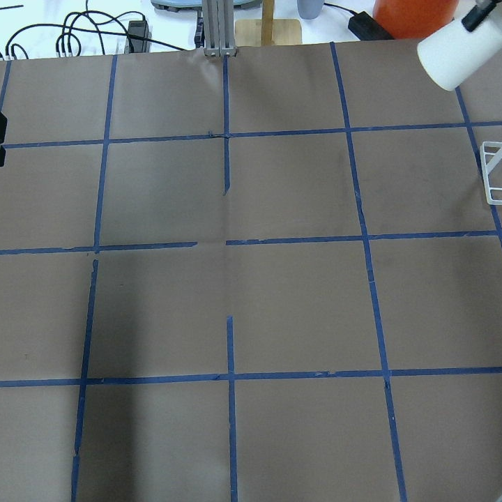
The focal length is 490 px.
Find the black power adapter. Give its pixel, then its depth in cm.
(137, 40), 117.9 cm
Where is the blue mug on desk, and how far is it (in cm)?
(308, 10), 119.1 cm
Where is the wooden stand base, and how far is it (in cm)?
(266, 31), 113.2 cm
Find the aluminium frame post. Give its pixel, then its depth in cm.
(218, 14), 96.8 cm
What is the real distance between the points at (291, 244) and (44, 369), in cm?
47.3
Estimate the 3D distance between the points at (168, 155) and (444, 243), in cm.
54.1
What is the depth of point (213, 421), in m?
0.76
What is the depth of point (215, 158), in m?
0.96
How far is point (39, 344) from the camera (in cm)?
82.8
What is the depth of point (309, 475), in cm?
71.7
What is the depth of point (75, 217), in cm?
92.2
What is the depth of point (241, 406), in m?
0.77
